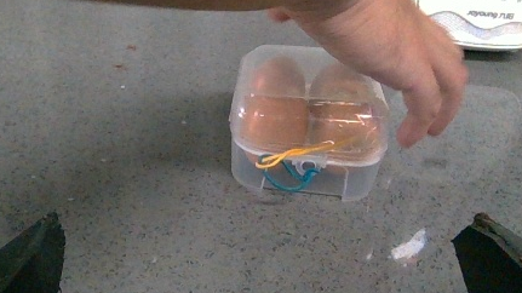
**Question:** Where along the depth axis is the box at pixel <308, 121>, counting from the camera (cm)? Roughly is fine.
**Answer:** 31 centimeters.

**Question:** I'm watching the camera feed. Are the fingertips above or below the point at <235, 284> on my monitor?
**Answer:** Above.

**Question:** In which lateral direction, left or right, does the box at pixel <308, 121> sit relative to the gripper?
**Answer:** Right.

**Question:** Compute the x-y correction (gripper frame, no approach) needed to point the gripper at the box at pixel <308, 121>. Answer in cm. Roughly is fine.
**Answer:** Right 5 centimeters; down 8 centimeters.

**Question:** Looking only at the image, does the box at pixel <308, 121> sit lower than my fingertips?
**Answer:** No.

